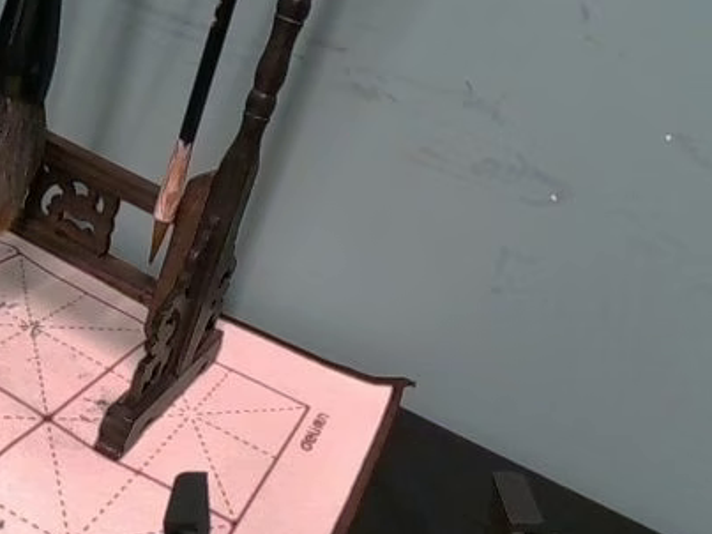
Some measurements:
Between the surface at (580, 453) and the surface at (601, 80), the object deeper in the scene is the surface at (580, 453).
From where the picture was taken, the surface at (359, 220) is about 41.9 centimetres away.
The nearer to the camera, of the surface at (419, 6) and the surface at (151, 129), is the surface at (419, 6).
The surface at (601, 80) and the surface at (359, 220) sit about 15.2 centimetres from each other.
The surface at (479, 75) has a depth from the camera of 37.7 centimetres.
